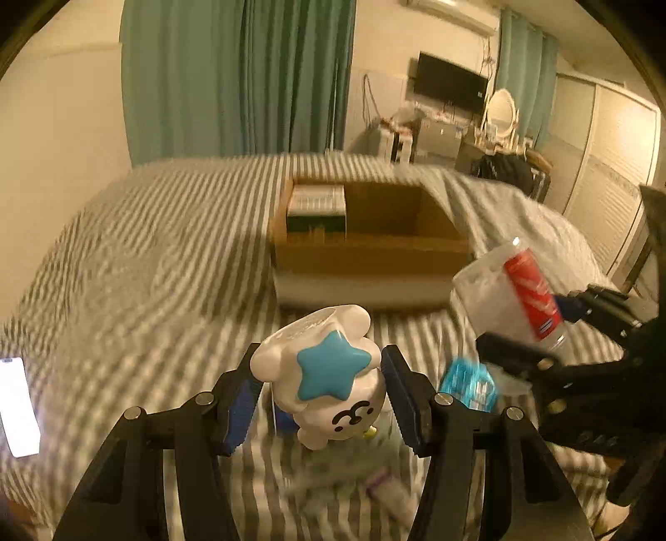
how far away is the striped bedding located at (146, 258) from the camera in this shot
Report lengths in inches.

13.9 in

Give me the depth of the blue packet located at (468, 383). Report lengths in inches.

8.8 in

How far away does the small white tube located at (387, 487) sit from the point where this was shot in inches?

6.2 in

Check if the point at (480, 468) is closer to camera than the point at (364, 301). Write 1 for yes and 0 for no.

1

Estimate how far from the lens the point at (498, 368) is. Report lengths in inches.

5.0 in

